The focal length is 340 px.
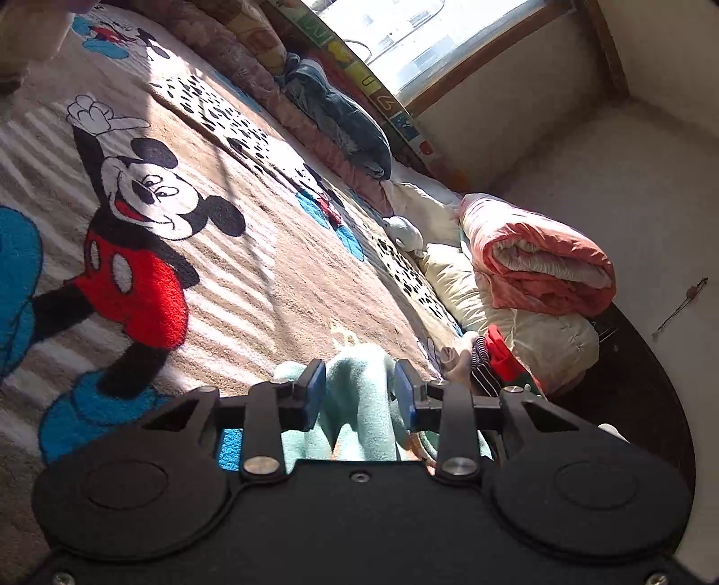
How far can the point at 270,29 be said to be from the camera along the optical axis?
0.89 m

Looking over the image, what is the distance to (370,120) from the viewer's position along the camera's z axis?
1180 mm

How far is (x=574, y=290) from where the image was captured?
0.96 metres

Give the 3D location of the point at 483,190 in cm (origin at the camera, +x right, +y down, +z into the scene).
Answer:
(76.5, -62.2, 193.8)

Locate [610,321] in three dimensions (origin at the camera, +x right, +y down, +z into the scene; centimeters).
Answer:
(102.7, 13.1, 110.1)

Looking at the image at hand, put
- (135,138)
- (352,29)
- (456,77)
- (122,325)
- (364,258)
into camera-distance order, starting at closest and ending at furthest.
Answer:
(122,325) < (135,138) < (364,258) < (352,29) < (456,77)

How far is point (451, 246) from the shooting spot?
1284 millimetres

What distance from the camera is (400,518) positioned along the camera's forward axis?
49 millimetres

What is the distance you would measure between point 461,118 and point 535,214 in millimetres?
888

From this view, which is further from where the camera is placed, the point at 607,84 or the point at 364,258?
the point at 607,84

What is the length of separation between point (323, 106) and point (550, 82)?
1.54 m

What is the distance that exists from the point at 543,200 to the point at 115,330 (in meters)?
1.98

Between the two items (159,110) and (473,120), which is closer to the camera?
(159,110)

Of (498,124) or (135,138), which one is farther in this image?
(498,124)

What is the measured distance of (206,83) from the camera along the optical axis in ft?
2.06

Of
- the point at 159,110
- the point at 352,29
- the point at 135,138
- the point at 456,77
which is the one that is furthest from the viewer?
the point at 456,77

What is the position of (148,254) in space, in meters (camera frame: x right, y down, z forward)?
(-0.146, -0.025, 0.196)

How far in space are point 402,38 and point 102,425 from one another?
5.983ft

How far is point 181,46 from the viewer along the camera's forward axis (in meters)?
0.67

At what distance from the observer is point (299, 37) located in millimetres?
1149

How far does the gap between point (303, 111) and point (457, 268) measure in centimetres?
74.6

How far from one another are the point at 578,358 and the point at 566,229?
443mm

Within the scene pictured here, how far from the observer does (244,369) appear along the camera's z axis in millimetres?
206
